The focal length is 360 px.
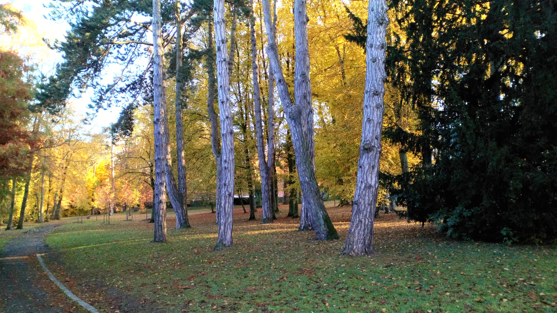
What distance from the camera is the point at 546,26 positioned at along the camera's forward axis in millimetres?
8083

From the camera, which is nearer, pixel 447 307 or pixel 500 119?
pixel 447 307

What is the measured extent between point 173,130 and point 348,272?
21.0 metres

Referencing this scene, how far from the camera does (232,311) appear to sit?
5.64m

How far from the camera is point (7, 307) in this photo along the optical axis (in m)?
7.09

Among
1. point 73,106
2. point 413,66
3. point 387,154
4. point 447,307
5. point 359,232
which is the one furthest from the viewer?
point 73,106

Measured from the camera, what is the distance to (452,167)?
31.0 feet

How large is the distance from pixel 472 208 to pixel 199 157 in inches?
725

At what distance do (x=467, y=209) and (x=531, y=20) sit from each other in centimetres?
472

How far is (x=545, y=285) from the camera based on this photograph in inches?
220

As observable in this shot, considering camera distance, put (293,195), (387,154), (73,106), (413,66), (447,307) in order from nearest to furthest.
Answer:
(447,307)
(413,66)
(387,154)
(293,195)
(73,106)

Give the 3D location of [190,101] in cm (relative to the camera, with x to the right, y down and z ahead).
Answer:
(-571, -357, 2355)

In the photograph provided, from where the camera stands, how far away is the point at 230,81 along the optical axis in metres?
22.3

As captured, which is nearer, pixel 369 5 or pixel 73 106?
pixel 369 5

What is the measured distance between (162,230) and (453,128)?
10.1 metres

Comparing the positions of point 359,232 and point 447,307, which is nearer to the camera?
point 447,307

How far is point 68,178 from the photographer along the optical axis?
3703 cm

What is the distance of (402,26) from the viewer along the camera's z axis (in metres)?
11.4

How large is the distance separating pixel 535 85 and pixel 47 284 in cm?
1252

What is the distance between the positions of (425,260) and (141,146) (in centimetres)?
2687

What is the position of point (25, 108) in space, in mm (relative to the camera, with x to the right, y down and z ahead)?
(-8185, -1540, 11599)

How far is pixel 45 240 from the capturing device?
1872cm

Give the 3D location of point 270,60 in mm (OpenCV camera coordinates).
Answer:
(-280, -3202, 12069)
